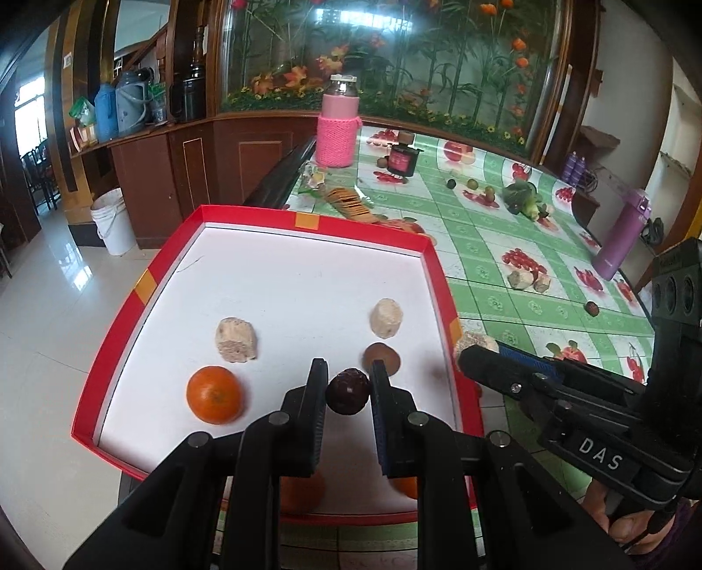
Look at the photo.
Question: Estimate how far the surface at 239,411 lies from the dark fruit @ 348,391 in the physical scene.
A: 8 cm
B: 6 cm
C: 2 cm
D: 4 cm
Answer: A

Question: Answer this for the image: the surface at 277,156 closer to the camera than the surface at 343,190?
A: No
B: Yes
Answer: A

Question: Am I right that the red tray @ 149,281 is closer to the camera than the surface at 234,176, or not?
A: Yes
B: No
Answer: A

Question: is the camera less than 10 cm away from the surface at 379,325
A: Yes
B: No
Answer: B

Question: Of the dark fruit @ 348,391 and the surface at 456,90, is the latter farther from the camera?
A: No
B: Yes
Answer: B

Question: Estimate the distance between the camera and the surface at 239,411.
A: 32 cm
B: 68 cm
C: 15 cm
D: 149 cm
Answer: C

